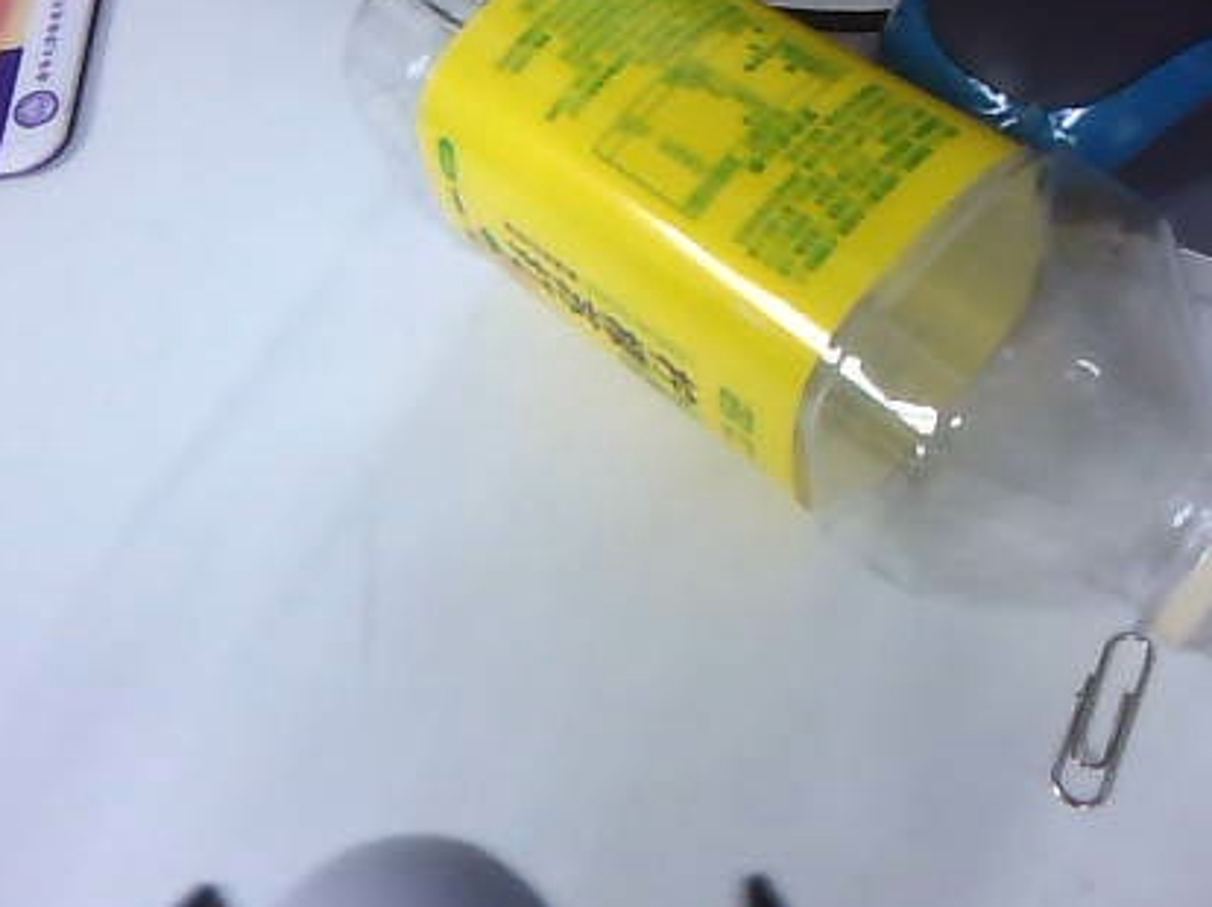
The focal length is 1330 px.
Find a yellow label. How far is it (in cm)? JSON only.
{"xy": [692, 171], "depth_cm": 19.3}
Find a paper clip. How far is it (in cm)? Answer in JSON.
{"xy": [1075, 765], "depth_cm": 19.9}
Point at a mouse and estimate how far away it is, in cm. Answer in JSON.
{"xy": [1160, 24], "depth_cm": 20.9}
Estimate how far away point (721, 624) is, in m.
0.22
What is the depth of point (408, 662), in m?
0.23
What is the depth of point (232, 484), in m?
0.25
